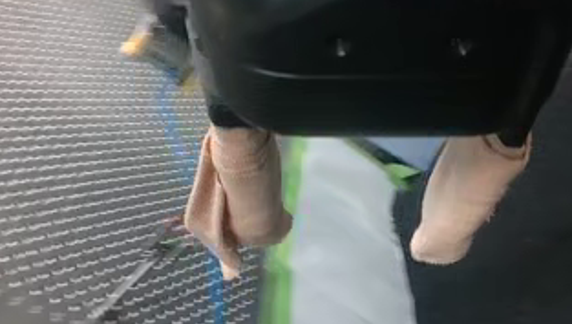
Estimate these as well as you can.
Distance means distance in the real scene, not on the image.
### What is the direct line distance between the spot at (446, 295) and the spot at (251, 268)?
roughly 15.8 inches

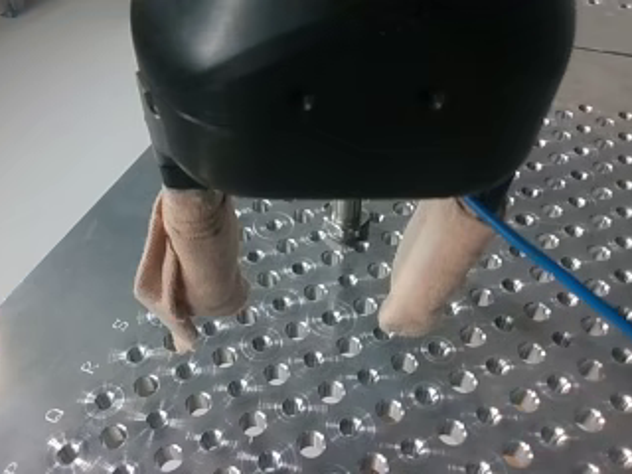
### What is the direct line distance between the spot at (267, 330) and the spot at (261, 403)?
roughly 1.2 inches

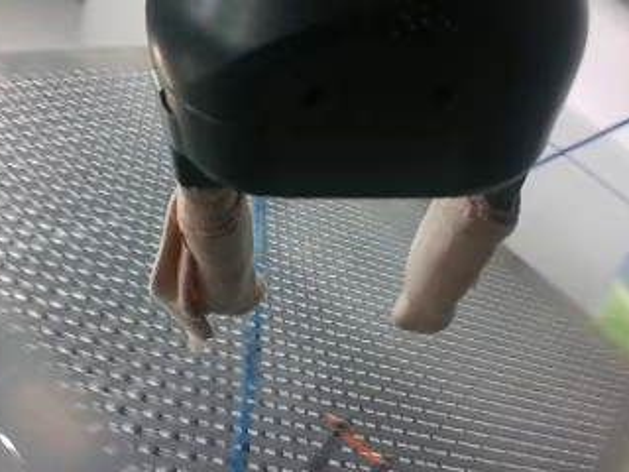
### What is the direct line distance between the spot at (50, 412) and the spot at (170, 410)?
roughly 3.4 inches

